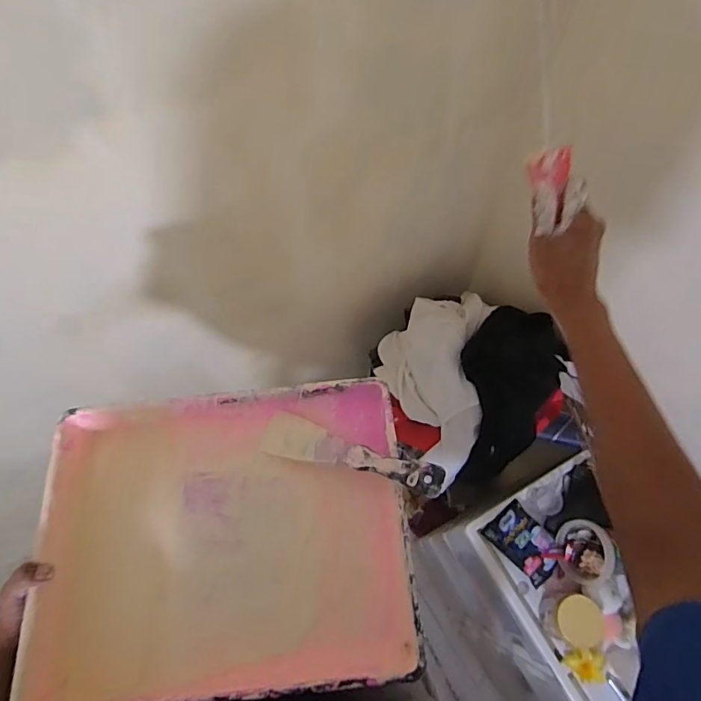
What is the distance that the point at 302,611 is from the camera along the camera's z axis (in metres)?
0.469

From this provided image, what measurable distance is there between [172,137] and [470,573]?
125.9cm

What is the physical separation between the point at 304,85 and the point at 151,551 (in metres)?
0.611

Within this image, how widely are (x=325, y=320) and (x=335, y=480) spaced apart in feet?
2.568

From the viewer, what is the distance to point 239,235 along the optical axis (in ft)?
2.982

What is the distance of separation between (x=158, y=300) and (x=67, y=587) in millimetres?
582

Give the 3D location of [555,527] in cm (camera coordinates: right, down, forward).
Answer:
(44.8, 38.6, 105.8)

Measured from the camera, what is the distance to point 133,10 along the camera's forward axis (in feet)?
1.705

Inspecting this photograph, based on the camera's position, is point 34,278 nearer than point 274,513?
No

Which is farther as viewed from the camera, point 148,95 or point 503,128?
point 503,128

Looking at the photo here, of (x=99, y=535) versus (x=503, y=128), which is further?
(x=503, y=128)

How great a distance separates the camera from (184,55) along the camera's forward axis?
577 mm

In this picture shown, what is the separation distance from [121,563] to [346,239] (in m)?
0.746

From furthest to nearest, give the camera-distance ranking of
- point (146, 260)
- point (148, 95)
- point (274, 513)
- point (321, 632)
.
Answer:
point (146, 260) > point (148, 95) > point (274, 513) > point (321, 632)

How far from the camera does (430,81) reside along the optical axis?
72.8cm

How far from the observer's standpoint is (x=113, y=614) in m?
0.491

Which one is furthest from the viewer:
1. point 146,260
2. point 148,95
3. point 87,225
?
point 146,260

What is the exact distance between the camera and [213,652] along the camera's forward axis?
0.461 meters

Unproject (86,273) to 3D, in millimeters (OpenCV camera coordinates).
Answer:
(-453, -131, 831)

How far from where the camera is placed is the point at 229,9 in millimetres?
547

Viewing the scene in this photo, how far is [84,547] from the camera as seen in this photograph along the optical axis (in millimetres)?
523

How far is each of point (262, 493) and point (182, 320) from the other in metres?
0.626

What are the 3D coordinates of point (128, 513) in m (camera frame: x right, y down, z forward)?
(-0.243, 0.179, 0.531)
